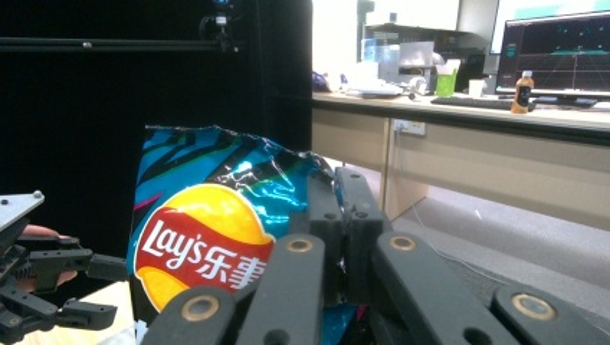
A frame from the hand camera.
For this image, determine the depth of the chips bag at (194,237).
Around 0.108 meters.

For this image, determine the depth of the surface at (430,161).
Around 1.572 meters.

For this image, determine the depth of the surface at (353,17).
Around 3.115 meters.

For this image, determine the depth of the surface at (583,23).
Around 1.312 meters.

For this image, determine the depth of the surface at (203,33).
Around 1.307 meters.

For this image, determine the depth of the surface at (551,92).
Around 1.446 meters.

